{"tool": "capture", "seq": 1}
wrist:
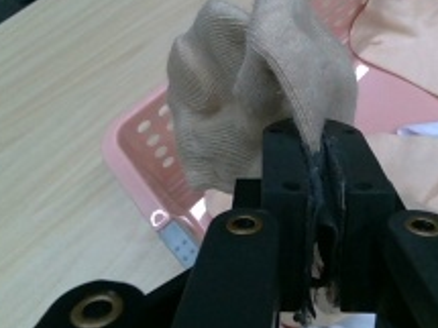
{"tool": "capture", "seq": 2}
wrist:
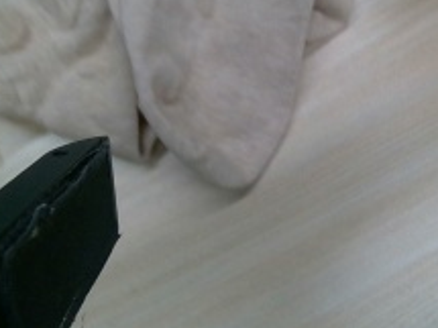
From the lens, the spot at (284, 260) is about 7.4 inches away.
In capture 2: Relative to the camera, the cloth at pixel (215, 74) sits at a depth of 8.0 inches.
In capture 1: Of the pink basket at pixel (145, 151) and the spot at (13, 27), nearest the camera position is the pink basket at pixel (145, 151).
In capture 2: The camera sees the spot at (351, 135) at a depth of 7.5 inches.
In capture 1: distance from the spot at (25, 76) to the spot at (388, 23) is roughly 11.6 inches
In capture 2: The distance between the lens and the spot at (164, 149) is 8.0 inches.
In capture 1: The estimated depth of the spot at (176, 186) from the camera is 12.2 inches.
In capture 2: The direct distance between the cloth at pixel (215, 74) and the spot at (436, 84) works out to 4.0 inches.
